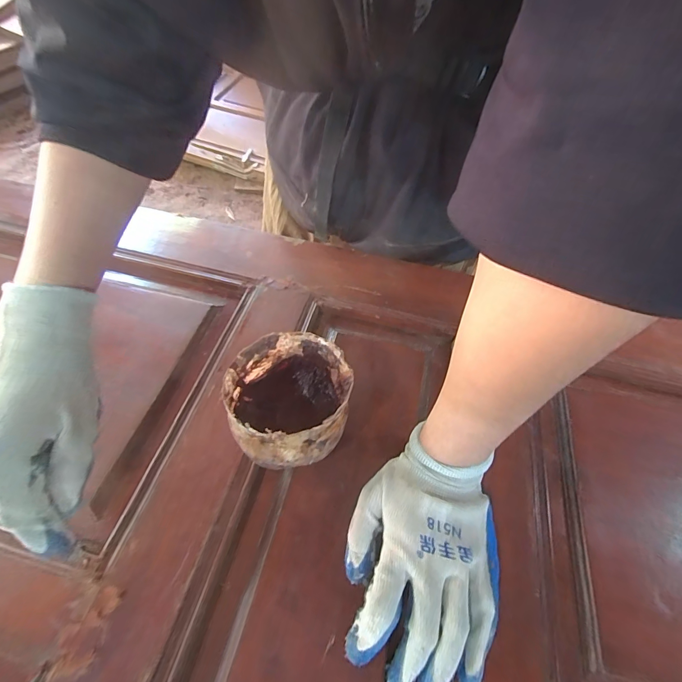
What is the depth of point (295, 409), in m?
0.241
